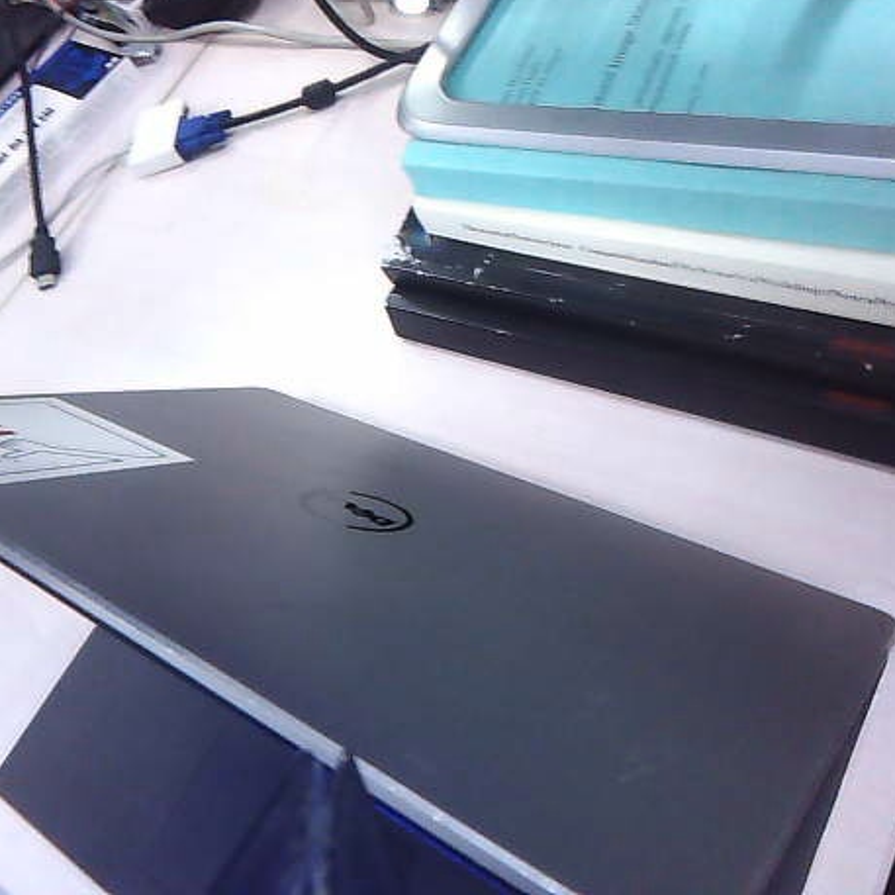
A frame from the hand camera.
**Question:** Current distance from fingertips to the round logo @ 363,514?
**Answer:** around 20.8 cm

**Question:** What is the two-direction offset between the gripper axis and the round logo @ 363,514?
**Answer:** left 1.3 cm, down 10.4 cm

